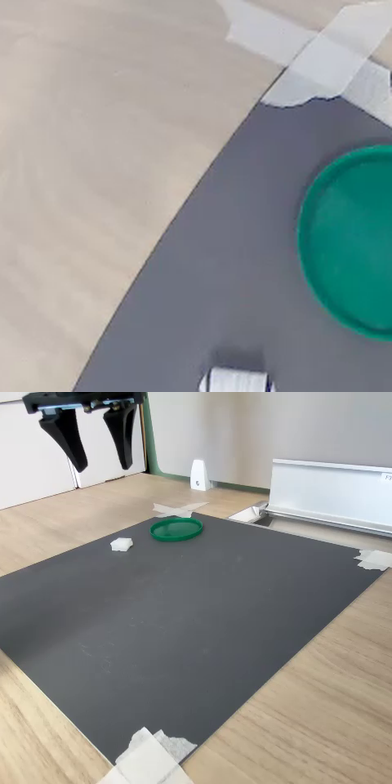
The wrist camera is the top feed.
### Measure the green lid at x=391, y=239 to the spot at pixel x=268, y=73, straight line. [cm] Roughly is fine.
My estimate is 10 cm.

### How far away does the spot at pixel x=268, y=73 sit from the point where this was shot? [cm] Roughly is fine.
Looks like 23 cm.

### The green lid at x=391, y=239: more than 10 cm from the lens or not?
Yep

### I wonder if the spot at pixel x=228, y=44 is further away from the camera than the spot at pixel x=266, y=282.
Yep

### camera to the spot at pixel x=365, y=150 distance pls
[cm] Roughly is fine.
Maybe 20 cm.

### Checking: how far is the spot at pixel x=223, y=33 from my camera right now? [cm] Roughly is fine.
About 24 cm.

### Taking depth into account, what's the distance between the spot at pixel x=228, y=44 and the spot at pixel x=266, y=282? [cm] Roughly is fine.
13 cm or so.

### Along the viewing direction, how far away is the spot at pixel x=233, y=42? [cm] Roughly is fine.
It's roughly 24 cm from the lens.

